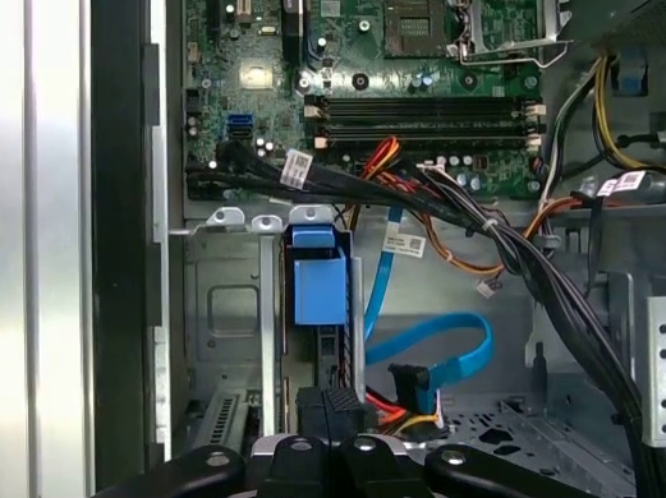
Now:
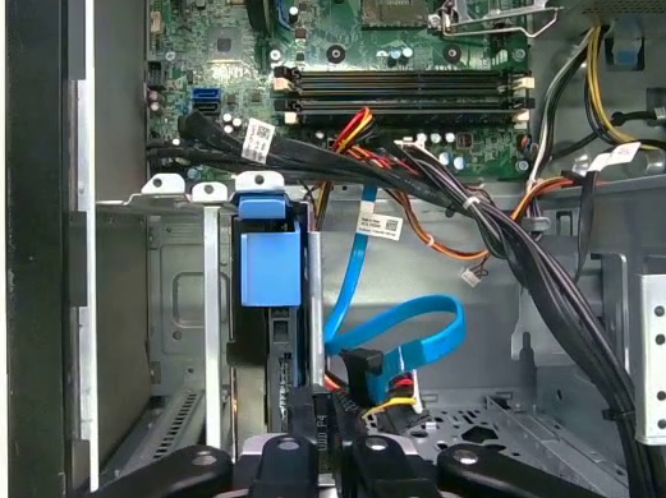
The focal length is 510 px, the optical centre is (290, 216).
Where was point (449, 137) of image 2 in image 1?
[466, 159]
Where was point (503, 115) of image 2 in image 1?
[516, 140]
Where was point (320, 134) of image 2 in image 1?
[346, 157]
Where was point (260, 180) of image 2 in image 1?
[311, 214]
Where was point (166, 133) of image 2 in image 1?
[202, 155]
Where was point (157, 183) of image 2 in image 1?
[220, 215]
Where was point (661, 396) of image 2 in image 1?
[665, 404]
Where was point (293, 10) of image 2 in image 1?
[321, 42]
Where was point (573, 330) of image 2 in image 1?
[584, 342]
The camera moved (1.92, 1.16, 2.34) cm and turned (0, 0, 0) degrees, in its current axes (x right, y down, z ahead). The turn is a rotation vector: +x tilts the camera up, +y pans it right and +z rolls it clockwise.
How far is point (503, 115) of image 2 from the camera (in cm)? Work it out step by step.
Same point in image 1: (516, 140)
Lens distortion: small
Corrected for the turn = (516, 140) rotated by (0, 0, 0) degrees = (516, 140)
Parallax in y = 140 - 115 = 25 px
Pixels from centre = 140 - 216 = -76 px
Depth = (focal length * move down - pixels from centre * move ahead) / parallax = (510 * 1.16 - (-76) * 2.34) / 25 = (591.6 - (-177.84)) / 25 = 769.44 / 25 = 30.8 cm
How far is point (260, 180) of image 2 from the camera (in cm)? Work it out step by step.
Same point in image 1: (311, 214)
Lens distortion: small
Corrected for the turn = (311, 214) rotated by (0, 0, 0) degrees = (311, 214)
Parallax in x = 311 - 260 = 51 px
Pixels from centre = 311 - 290 = 21 px
Depth = (focal length * move right - pixels from centre * move ahead) / parallax = (510 * 1.92 - 21 * 2.34) / 51 = (979.2 - 49.14) / 51 = 930.06 / 51 = 18.2 cm
